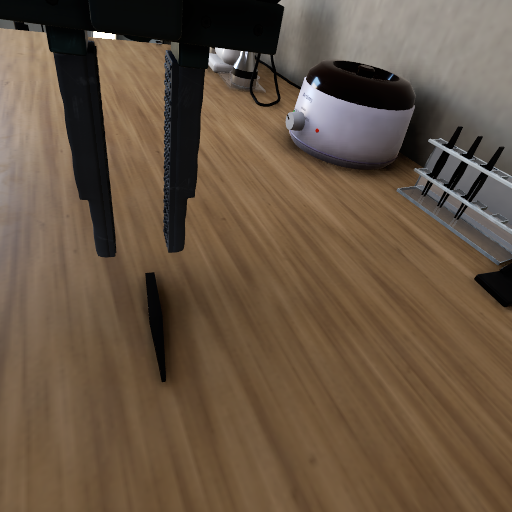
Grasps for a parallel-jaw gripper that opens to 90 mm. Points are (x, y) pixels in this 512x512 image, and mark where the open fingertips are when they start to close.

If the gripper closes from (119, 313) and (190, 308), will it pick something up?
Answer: Yes

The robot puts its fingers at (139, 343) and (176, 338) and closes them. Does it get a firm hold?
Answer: Yes

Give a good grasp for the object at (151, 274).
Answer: [[133, 324], [178, 318]]

